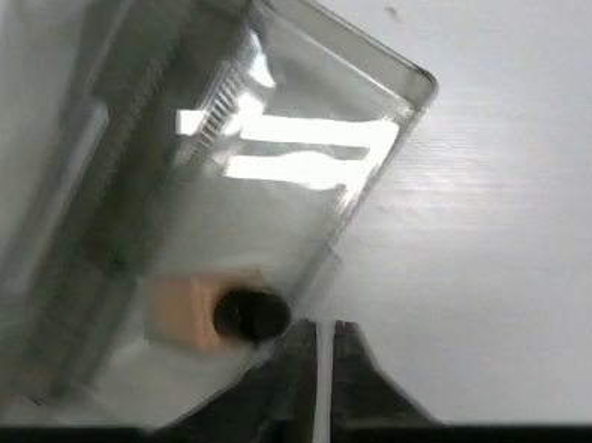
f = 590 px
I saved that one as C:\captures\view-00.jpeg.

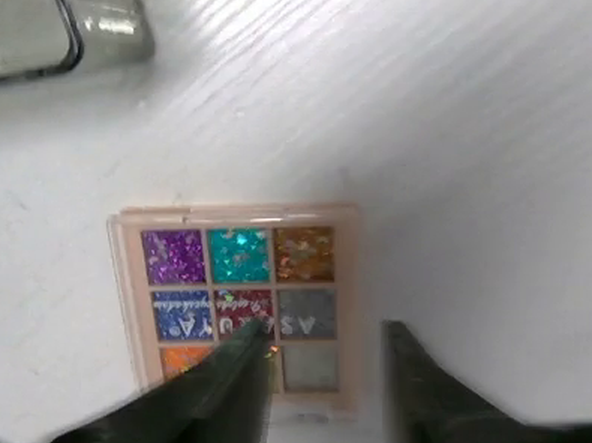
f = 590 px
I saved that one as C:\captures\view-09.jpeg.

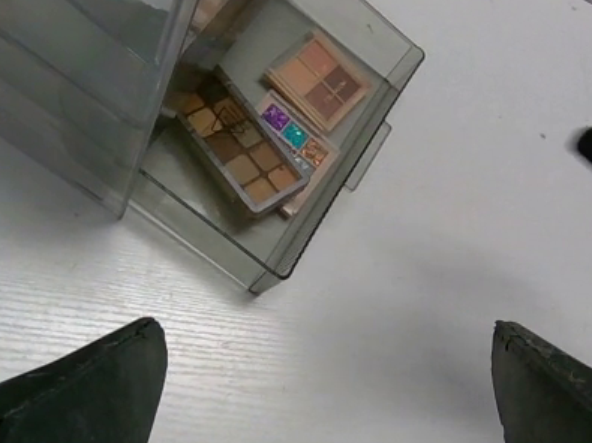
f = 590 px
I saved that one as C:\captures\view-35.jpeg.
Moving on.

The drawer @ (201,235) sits 37.2 centimeters from the camera.
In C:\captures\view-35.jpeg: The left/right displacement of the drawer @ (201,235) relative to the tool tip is 8.8 centimeters to the left.
